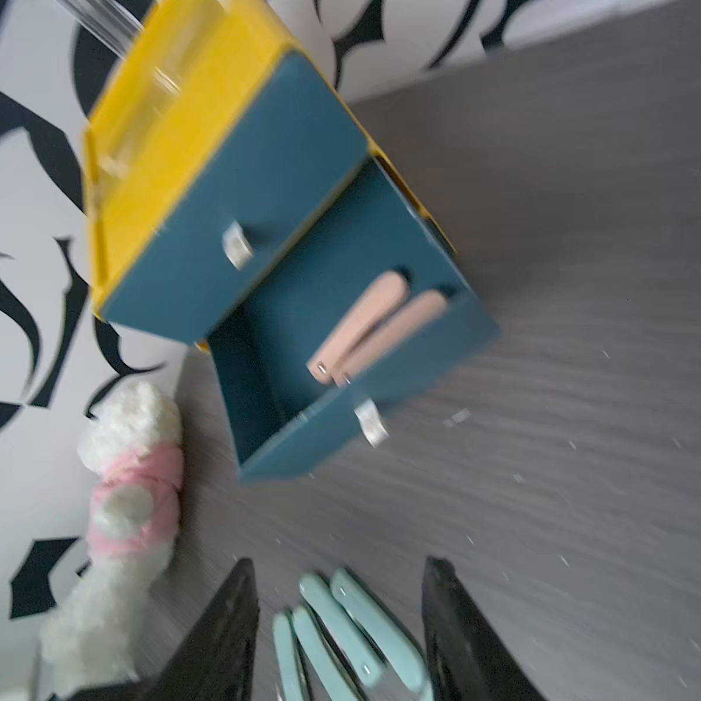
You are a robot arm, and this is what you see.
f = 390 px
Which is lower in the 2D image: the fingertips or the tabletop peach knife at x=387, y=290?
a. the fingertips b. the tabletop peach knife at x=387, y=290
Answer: a.
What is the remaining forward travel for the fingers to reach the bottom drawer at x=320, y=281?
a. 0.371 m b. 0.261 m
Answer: b.
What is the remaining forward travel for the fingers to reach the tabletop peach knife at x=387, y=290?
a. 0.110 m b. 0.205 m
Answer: b.
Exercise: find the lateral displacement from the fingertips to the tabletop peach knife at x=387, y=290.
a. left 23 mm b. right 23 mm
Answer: b.
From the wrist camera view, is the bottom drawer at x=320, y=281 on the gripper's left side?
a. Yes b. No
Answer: a.
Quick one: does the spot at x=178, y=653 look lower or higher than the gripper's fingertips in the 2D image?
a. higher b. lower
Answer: b.
